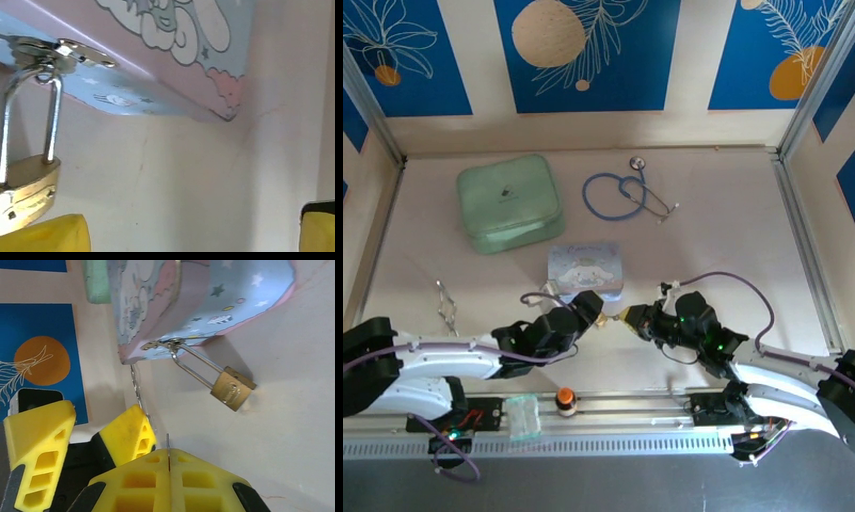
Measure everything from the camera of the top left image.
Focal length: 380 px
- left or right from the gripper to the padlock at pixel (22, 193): left
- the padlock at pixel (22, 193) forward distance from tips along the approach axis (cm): 4.5
